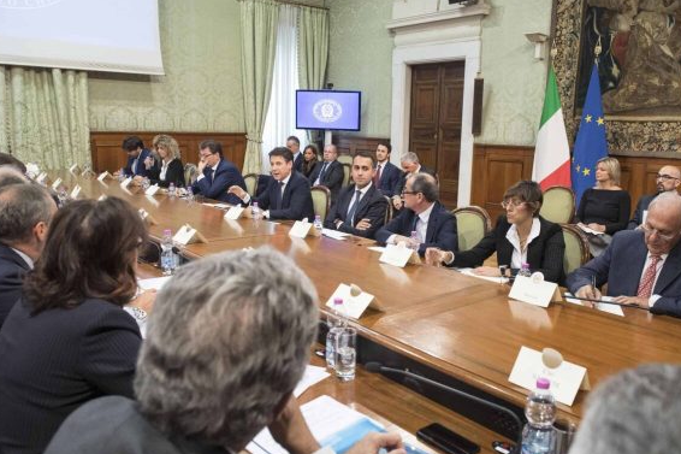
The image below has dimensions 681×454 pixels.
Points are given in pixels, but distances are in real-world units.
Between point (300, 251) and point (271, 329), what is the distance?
2.26m

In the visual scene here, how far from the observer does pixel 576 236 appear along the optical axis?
301 centimetres

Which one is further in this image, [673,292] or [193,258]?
[193,258]

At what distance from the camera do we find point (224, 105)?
8.78 meters

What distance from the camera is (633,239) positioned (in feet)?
8.54

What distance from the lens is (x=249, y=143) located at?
8.97 m

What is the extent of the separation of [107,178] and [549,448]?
241 inches

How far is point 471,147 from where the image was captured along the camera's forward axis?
23.5ft

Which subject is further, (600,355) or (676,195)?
(676,195)

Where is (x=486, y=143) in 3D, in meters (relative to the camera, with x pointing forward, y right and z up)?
(7.02, 1.81, 1.03)

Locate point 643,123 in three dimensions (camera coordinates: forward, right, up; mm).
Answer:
(5683, 3046, 1041)

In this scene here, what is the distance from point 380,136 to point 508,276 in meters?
6.04

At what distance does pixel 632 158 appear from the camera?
19.1ft

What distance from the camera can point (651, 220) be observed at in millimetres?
2392

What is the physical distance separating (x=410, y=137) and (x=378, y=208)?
4.01 metres

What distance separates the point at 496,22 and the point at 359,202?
3637mm

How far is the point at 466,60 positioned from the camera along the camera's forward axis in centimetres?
707

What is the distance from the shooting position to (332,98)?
8.48 metres

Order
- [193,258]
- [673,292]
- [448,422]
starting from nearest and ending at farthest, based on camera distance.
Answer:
[448,422] < [673,292] < [193,258]

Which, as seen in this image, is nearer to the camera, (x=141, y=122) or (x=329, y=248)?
(x=329, y=248)

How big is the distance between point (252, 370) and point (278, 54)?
8.82 m

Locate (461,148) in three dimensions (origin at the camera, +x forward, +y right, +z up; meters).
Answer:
(7.27, 1.56, 1.01)

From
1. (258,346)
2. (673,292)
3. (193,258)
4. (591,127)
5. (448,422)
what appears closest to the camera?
(258,346)
